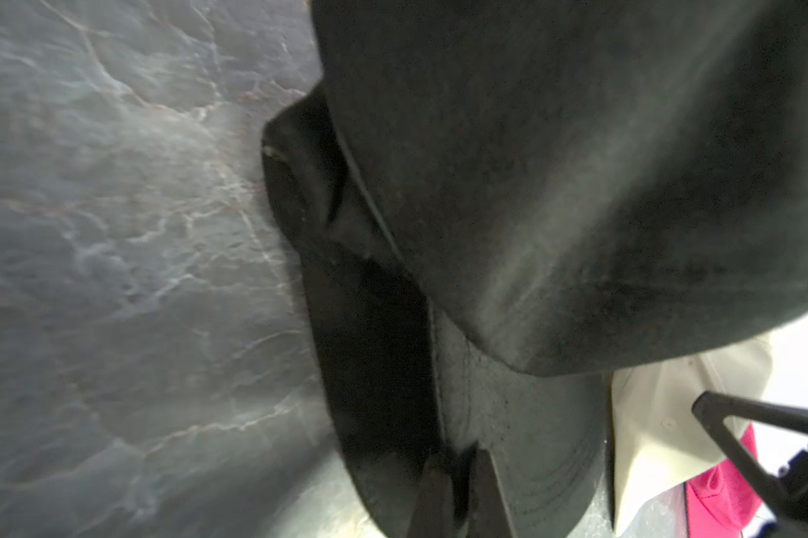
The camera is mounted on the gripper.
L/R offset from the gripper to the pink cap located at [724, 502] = 0.307 meters right.
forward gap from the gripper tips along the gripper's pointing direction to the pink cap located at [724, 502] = 0.161 meters.
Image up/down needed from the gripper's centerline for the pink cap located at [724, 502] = Down.
